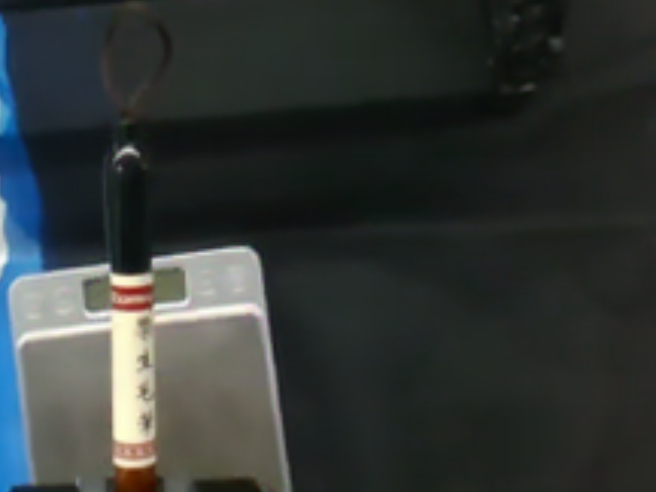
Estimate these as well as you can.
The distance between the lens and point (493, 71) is 22.9 inches.
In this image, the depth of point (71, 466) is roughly 22.2 inches.
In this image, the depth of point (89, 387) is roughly 22.2 inches.
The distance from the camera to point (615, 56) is 23.2 inches.
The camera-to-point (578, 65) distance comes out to 23.1 inches.
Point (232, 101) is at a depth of 22.7 inches.
